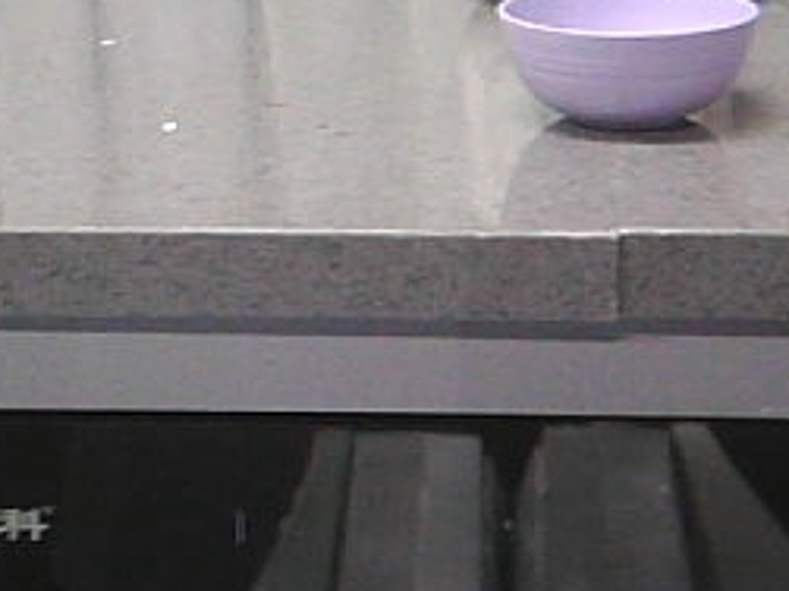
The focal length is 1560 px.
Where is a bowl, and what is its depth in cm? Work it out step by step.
Pixel: (617, 55)
Edge pixels: (513, 56), (746, 56)
Apparent span = 746 - 513 = 233 px
Physical span ≈ 11.5 cm
Distance = focal length * physical span / apparent span = 1560 * 11.5 / 233 = 77.0 cm
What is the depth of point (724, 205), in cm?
67.7
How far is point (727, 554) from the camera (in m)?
0.10
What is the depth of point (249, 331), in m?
0.68
